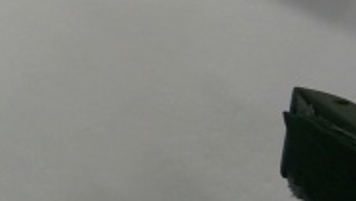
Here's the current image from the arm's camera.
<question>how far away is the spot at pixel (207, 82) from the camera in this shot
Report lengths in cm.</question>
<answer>20.0</answer>
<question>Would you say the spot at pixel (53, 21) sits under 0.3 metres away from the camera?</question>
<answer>yes</answer>
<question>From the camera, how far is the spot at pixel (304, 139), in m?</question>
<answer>0.096</answer>
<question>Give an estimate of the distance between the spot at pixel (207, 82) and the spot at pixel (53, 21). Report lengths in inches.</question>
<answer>3.3</answer>
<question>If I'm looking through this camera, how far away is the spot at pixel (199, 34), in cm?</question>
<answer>21.3</answer>
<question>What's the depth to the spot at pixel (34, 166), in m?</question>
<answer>0.167</answer>
